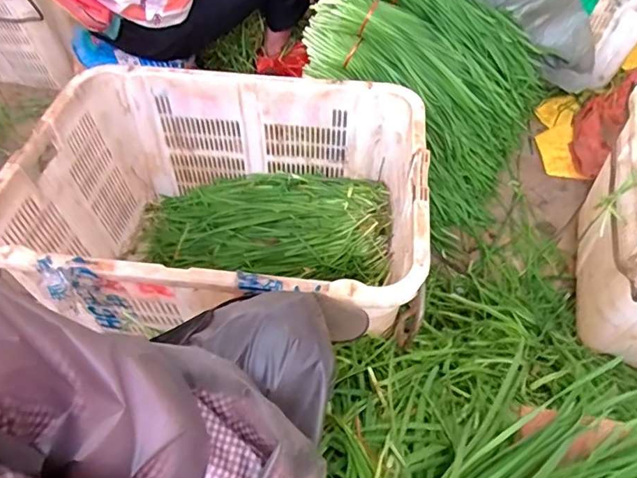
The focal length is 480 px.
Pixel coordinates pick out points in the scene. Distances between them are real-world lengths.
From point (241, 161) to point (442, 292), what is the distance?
51.7 centimetres

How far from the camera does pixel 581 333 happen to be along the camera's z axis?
0.964m

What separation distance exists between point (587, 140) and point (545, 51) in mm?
261

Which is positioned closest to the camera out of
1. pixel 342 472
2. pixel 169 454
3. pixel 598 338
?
pixel 169 454

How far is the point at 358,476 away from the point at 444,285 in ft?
1.968

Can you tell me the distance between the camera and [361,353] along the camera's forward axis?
0.709 metres

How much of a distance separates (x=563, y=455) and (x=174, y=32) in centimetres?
101.7

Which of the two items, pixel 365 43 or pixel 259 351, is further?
pixel 365 43

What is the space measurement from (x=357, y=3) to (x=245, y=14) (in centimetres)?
36.6

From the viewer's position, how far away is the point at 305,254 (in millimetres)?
1005

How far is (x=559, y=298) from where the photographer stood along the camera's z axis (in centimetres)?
104.5

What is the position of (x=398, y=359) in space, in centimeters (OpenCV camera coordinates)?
(11.2, 17.0, 69.3)

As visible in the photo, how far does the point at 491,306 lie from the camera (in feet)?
3.133

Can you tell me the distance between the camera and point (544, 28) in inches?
46.60

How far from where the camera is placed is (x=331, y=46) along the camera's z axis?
40.43 inches

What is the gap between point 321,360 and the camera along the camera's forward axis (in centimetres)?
46.7

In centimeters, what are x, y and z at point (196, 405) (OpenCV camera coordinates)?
(-10.4, 14.1, 41.3)

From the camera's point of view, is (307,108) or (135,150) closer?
(307,108)

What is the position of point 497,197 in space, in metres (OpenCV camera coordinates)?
(0.441, -0.104, 1.199)

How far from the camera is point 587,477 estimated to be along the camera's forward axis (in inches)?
18.60

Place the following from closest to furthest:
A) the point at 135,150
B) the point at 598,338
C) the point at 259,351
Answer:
the point at 259,351 → the point at 598,338 → the point at 135,150

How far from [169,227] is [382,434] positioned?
0.693m
